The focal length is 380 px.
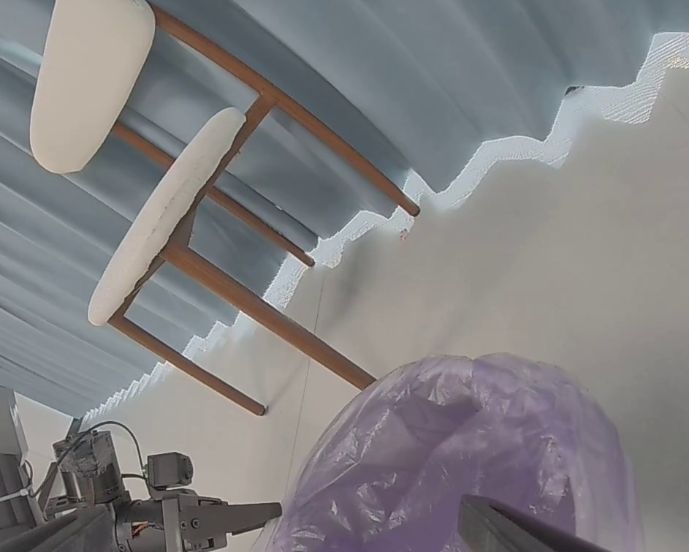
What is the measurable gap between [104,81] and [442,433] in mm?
780

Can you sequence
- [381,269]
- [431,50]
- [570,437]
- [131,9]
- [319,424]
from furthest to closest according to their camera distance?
[381,269]
[319,424]
[431,50]
[131,9]
[570,437]

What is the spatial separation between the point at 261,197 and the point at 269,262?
232mm

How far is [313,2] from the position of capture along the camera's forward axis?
1.793 ft

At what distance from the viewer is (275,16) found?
53.4 centimetres

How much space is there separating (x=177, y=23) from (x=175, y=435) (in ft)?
3.75

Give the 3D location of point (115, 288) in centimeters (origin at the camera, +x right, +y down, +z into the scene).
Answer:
(-28.3, 1.0, 41.8)

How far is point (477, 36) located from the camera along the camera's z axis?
1.668ft

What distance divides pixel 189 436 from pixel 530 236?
3.413 feet

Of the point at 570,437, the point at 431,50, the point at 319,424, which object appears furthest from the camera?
the point at 319,424

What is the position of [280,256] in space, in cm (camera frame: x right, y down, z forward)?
(-18.3, -5.7, 109.0)

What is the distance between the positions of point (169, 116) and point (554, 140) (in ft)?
2.51

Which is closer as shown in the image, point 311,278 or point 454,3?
point 454,3

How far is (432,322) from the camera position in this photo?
24.66 inches

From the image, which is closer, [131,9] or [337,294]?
[131,9]

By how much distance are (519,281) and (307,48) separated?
485 millimetres

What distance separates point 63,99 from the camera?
594mm

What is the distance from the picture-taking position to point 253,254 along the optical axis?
41.39 inches

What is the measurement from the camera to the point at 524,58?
55.9 centimetres

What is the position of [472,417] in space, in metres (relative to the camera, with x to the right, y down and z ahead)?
(0.083, 0.087, 0.226)

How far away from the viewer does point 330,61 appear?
23.30 inches

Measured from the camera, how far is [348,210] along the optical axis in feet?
3.10

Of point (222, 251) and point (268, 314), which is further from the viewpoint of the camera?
point (222, 251)
